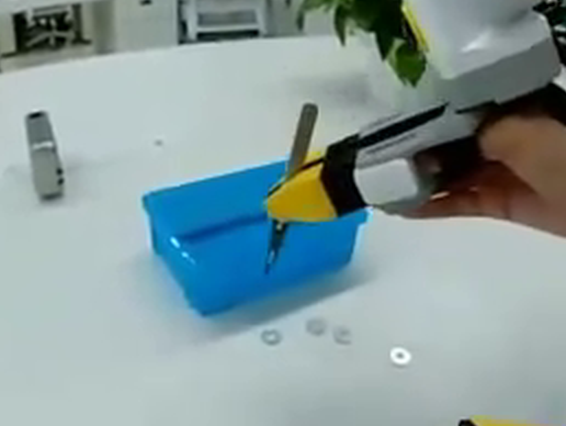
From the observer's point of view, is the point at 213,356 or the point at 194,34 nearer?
the point at 213,356

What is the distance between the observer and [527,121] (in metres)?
0.204

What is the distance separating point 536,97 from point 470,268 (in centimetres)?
25.0

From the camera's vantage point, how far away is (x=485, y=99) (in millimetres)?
201

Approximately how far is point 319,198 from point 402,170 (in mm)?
52

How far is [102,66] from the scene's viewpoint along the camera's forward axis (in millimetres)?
935

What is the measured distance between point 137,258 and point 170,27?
8.351ft

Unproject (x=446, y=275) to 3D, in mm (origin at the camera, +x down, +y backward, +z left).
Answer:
(59, -420, -156)

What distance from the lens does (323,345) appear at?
13.35 inches

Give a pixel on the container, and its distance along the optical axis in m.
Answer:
(246,238), 0.440 m

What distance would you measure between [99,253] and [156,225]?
0.079 m

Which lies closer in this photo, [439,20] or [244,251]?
[439,20]

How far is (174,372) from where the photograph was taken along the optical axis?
30.3 centimetres

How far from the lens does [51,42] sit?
4.228 metres

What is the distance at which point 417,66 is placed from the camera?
70.6 centimetres

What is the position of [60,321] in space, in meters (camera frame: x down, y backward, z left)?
(0.088, -0.327, 0.172)

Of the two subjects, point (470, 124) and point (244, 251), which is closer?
point (470, 124)

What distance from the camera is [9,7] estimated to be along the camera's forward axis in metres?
2.209
